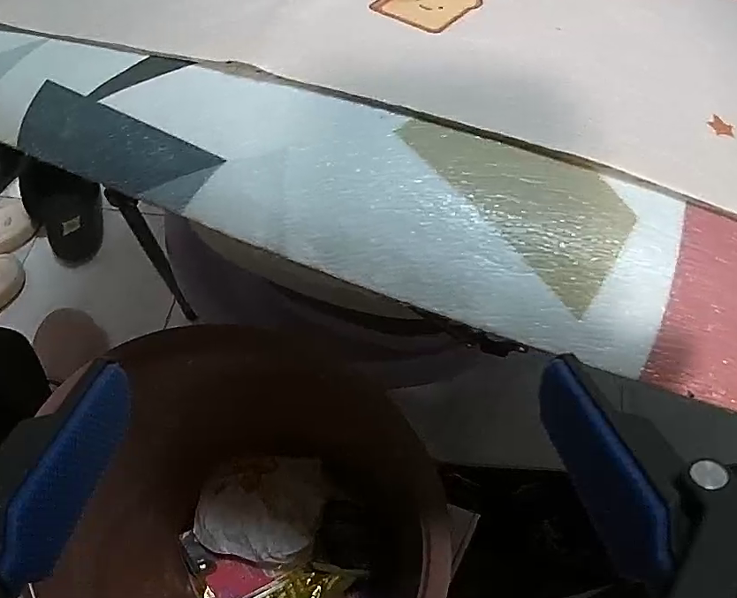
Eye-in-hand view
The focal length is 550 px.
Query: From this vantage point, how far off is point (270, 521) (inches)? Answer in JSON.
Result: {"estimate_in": 16.5}
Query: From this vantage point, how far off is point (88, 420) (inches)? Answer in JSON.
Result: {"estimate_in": 3.6}
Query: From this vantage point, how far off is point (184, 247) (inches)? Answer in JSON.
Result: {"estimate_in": 21.7}
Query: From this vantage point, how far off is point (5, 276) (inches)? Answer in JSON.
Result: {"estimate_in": 28.3}
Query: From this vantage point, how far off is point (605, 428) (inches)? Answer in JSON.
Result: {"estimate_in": 3.5}
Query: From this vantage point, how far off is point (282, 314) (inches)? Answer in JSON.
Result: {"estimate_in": 23.4}
